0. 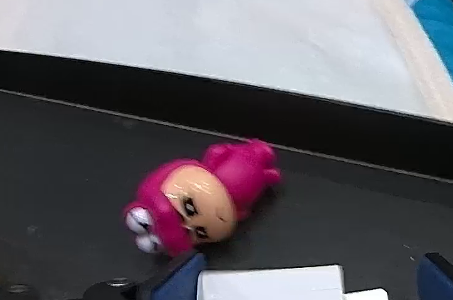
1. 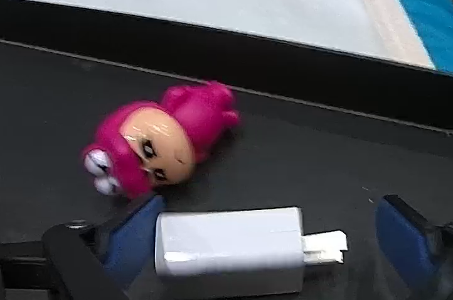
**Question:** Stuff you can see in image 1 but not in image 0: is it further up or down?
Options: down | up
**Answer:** down

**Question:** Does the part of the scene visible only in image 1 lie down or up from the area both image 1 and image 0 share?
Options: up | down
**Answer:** down

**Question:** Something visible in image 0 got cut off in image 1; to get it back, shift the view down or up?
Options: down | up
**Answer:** up

